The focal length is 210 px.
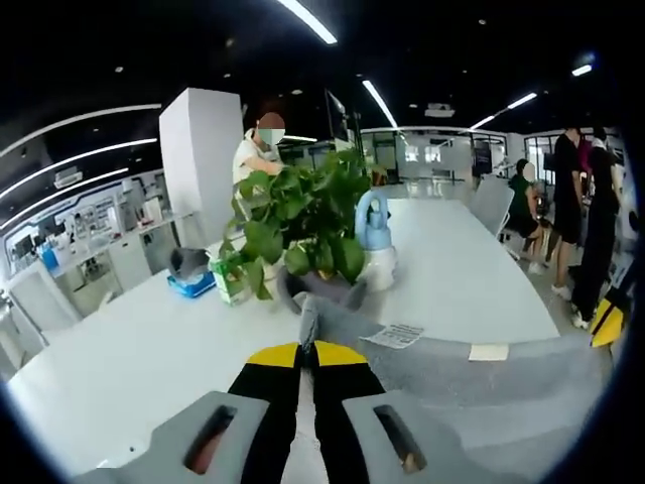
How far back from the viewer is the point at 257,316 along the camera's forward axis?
1.339 feet

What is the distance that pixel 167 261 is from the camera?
0.542 m

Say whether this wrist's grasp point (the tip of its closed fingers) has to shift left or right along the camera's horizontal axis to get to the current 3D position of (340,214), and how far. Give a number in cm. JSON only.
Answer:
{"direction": "right", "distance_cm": 4.5}

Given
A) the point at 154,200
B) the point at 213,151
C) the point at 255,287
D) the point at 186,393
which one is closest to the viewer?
the point at 186,393

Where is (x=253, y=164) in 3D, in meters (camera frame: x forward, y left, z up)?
(1.172, 0.360, 0.475)

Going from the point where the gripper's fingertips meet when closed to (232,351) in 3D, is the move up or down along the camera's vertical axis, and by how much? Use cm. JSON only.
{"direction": "down", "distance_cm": 13.2}

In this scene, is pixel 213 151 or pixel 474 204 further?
pixel 213 151

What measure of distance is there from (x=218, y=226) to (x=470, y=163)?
6355 mm

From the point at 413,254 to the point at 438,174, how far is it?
5937 millimetres

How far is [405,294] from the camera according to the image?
1.347 ft

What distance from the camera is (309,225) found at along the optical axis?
377mm

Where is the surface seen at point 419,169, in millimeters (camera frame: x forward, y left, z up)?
(5352, -3038, 2163)

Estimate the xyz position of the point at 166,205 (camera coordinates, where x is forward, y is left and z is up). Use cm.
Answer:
(468.7, 396.1, 107.1)

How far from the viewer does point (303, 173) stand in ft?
1.243

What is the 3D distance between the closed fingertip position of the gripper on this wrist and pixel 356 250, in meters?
0.241

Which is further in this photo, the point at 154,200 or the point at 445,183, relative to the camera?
the point at 445,183

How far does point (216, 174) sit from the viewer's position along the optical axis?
2.753 meters

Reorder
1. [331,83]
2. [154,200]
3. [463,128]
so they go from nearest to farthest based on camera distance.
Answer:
[154,200]
[331,83]
[463,128]

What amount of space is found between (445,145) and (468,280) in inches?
242.91

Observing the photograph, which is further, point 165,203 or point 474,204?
point 165,203

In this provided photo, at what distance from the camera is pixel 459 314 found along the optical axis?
0.317m

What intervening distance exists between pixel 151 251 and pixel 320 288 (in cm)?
422.0

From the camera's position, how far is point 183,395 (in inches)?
8.54

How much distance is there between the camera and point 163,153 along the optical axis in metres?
2.770

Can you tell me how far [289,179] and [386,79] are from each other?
13.890ft

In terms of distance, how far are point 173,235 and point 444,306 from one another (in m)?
4.032

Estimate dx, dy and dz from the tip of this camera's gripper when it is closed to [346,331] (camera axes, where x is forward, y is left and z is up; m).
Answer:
(0.005, -0.023, -0.005)
